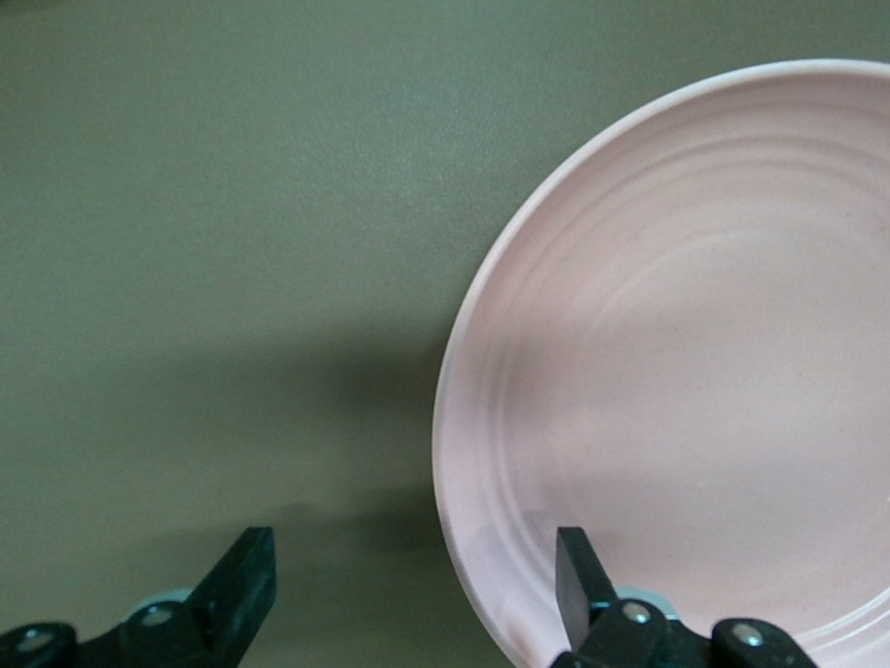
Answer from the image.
In the photo, the pink plate located at x=696, y=375 is found to the right of the gripper.
The gripper, to aim squarely at the pink plate located at x=696, y=375, must move in the image up.
The approach depth from the fingertips to the pink plate located at x=696, y=375 is about 0.2in.
